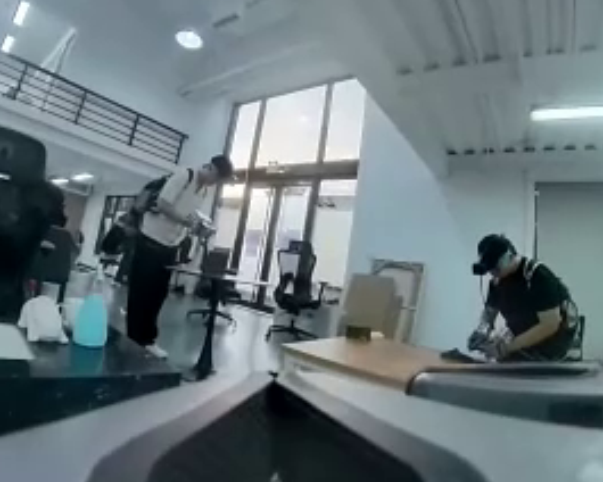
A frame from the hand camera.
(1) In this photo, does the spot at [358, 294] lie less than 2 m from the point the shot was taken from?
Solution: nope
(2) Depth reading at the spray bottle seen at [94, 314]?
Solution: around 0.74 m
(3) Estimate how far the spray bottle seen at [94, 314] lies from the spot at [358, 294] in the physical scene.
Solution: around 3.98 m
